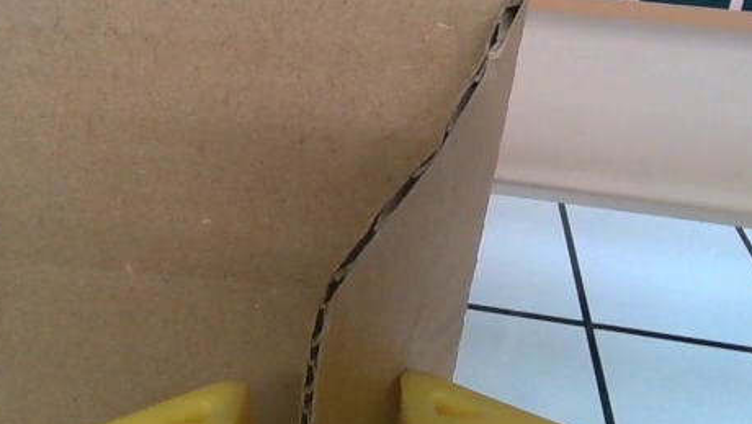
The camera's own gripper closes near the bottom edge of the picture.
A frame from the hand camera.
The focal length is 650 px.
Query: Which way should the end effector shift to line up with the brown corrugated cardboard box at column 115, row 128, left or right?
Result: Left.
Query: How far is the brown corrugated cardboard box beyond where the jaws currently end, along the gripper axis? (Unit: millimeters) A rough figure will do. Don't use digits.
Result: Twenty-two millimetres.
